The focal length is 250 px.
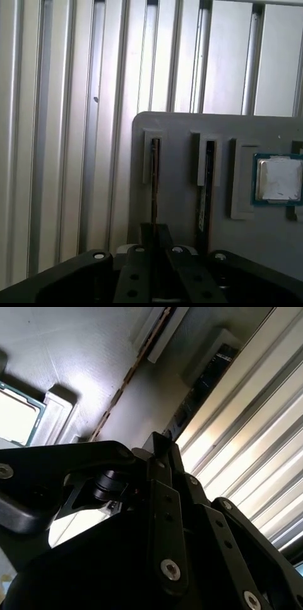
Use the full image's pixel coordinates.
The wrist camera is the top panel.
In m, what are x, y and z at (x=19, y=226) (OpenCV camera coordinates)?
(-0.105, 0.059, 0.190)

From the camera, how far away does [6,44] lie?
18.2cm

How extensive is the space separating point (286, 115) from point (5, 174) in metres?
0.220

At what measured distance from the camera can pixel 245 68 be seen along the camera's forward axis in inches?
7.54

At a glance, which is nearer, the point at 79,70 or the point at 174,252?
the point at 174,252

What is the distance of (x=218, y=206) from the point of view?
189 mm

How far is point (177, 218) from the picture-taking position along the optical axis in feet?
0.619

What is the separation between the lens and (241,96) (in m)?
0.192

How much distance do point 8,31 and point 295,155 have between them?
0.229 m

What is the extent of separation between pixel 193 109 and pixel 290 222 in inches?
4.42

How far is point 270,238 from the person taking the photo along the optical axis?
0.193m

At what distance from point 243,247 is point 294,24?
170mm

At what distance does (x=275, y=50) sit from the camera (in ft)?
0.629

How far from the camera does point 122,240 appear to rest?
0.636ft

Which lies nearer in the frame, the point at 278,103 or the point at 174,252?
the point at 174,252

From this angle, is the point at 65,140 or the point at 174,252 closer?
the point at 174,252

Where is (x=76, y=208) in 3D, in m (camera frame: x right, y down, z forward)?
(-0.059, 0.045, 0.191)
